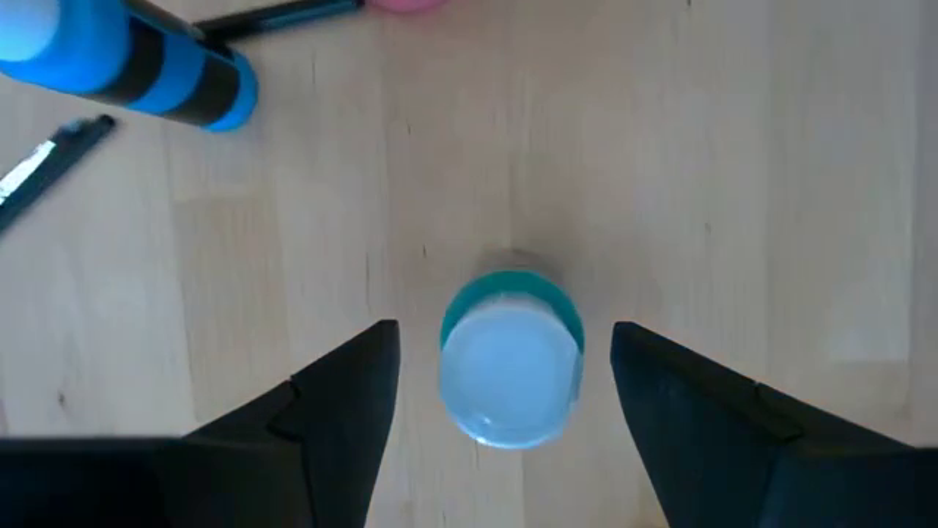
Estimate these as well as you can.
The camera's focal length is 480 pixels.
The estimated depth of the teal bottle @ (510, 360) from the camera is nine centimetres.
